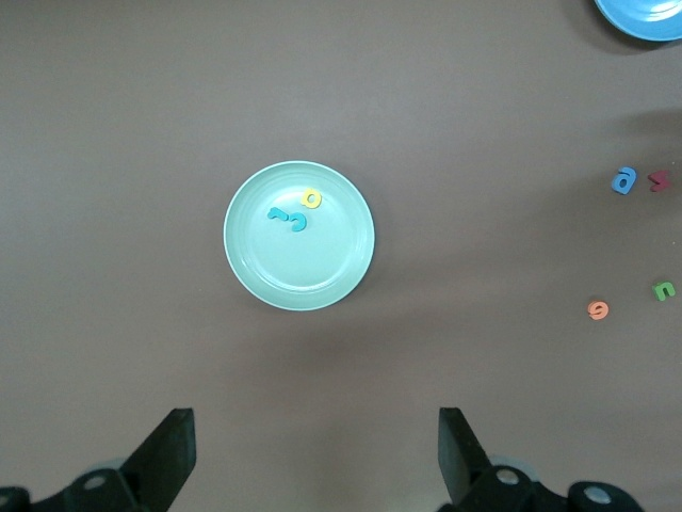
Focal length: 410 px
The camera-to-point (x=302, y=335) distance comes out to 23.3 inches.
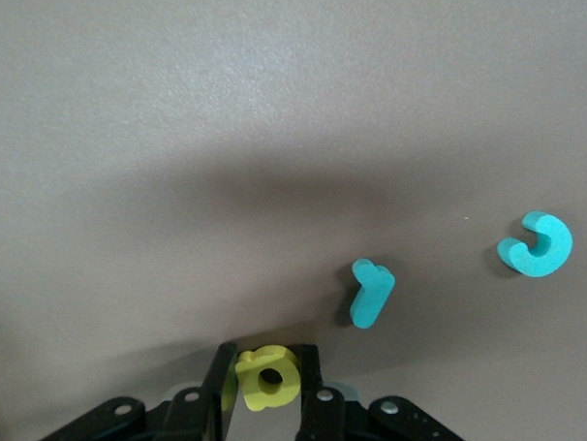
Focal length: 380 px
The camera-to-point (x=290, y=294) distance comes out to 6.0 inches.
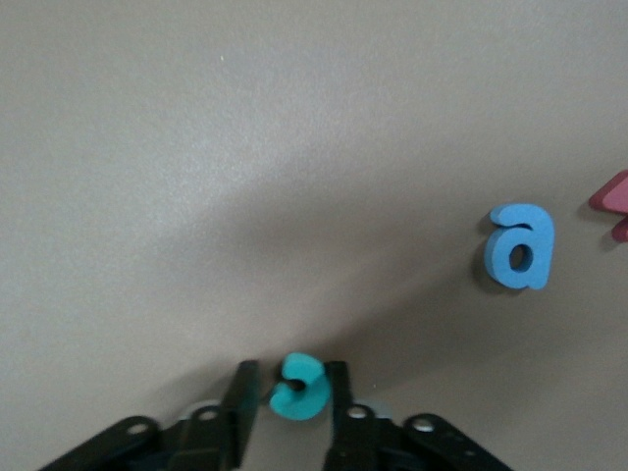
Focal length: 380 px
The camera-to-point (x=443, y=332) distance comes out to 6.2 inches.
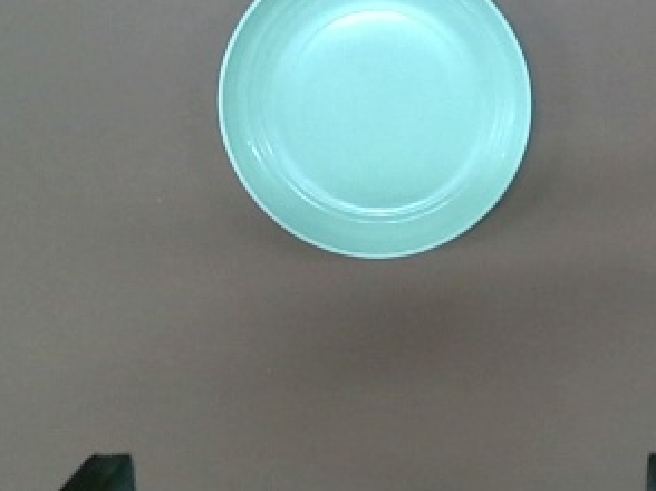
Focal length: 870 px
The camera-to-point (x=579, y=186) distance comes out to 22.2 inches.
